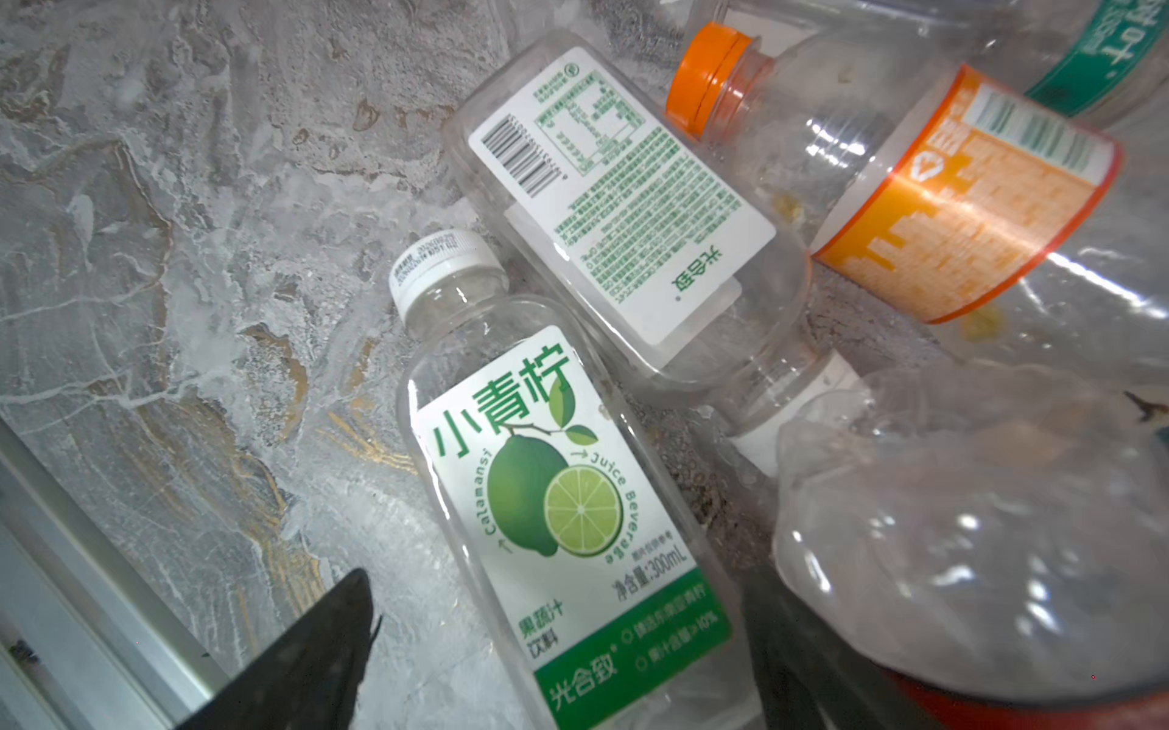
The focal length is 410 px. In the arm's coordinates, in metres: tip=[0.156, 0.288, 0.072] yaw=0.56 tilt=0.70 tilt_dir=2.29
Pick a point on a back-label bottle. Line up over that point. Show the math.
Back-label bottle: at (631, 209)
Where the gripper would land: (561, 568)
Gap right in the picture ≈ 0.024 m
Gap up in the picture ≈ 0.100 m
Picture right, in the arm's axes = (cos(yaw), sin(yaw)) = (cos(0.56), sin(0.56)) = (0.847, 0.531)
Picture up, in the arm's axes = (-sin(yaw), cos(yaw)) = (-0.531, 0.847)
Move = gap right * picture right + gap up * picture up = 0.024 * (0.847, 0.531) + 0.100 * (-0.531, 0.847) = (-0.033, 0.097) m
New position = tip + move = (0.156, 0.288) + (-0.033, 0.097) = (0.123, 0.385) m
Length of the move = sqrt((-0.033)^2 + 0.097^2) = 0.102 m
Lined up before moving (within 0.02 m)? 0.102 >= 0.02, so no
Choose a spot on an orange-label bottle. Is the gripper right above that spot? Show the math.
Orange-label bottle: at (949, 190)
Where the gripper would land: (561, 568)
Gap right in the picture ≈ 0.103 m
Gap up in the picture ≈ 0.090 m
Picture right, in the arm's axes = (cos(yaw), sin(yaw)) = (cos(0.56), sin(0.56)) = (0.847, 0.531)
Picture up, in the arm's axes = (-sin(yaw), cos(yaw)) = (-0.531, 0.847)
Move = gap right * picture right + gap up * picture up = 0.103 * (0.847, 0.531) + 0.090 * (-0.531, 0.847) = (0.039, 0.131) m
New position = tip + move = (0.156, 0.288) + (0.039, 0.131) = (0.195, 0.419) m
Length of the move = sqrt(0.039^2 + 0.131^2) = 0.137 m
Lined up (within 0.02 m)? 0.137 >= 0.02, so no
